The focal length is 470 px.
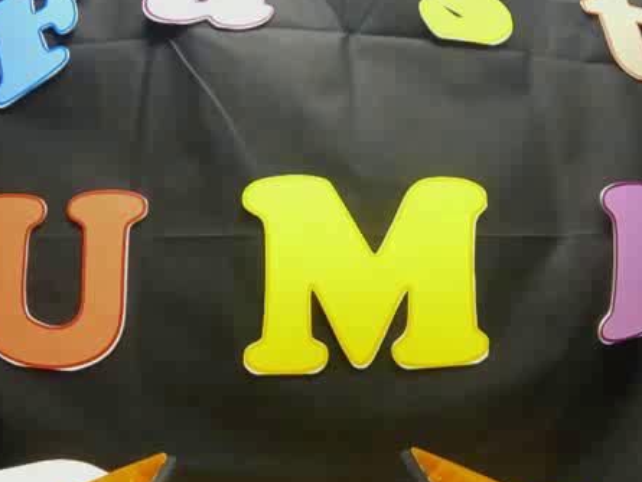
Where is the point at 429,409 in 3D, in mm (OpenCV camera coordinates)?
(166, 285, 640)

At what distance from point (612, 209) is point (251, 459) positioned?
0.744m

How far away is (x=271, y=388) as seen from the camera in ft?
2.047

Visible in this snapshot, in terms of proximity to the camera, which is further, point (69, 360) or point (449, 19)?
point (449, 19)

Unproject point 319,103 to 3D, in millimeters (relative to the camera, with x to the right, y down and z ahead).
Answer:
(-1, -243, 685)

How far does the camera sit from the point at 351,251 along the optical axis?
0.653 metres

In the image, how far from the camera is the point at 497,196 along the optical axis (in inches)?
26.85

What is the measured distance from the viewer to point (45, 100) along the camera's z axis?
65.2 cm

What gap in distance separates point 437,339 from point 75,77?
760 millimetres

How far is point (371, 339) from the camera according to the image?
2.101 ft

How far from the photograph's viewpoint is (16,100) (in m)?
0.648

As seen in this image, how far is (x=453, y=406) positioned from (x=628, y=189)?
51.8 centimetres

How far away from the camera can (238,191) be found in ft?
2.153

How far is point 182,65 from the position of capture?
0.677 m

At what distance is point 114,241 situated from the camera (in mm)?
632

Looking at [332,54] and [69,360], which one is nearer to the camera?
[69,360]

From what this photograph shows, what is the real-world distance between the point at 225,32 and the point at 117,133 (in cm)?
26.1

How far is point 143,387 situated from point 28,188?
404 mm

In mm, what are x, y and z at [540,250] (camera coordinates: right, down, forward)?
(348, 12, 674)

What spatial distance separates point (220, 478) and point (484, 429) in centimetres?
42.2

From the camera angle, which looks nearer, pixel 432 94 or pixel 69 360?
pixel 69 360
